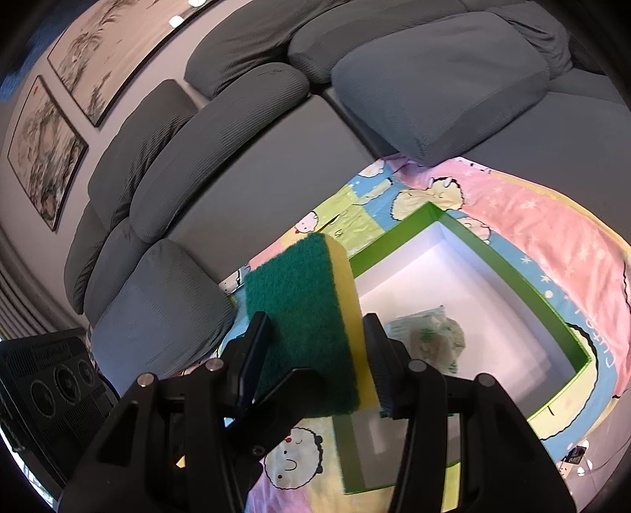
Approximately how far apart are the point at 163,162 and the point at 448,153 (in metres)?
0.77

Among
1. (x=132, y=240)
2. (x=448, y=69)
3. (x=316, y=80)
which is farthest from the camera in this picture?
(x=132, y=240)

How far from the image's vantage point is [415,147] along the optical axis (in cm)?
43.3

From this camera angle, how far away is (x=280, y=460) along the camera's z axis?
234mm

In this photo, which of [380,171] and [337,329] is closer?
[337,329]

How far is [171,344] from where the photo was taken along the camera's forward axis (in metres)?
0.54

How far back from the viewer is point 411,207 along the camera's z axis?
0.44 metres

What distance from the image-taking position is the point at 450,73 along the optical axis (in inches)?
14.30

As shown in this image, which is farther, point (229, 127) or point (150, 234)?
point (150, 234)

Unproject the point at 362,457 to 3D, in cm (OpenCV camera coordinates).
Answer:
(4.3, 19.3, 17.1)

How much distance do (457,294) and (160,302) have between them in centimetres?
66.9

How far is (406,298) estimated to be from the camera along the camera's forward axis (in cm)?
30.2

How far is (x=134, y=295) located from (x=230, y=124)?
56.7 cm

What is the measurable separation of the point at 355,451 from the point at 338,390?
0.438 feet

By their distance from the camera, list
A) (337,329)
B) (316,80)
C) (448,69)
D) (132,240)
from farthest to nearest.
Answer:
(132,240) > (316,80) > (448,69) > (337,329)

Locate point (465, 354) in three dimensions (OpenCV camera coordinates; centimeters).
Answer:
(15.0, 9.8, 19.8)

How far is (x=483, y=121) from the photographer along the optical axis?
1.267 ft

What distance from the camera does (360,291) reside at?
35.0 cm

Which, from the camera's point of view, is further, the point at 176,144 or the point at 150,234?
the point at 150,234

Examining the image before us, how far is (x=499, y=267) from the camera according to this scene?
0.18 meters

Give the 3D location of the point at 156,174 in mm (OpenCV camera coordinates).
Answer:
(-497, -255, 592)

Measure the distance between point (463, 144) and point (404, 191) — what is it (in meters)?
0.18

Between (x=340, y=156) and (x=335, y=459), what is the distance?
66.1 centimetres
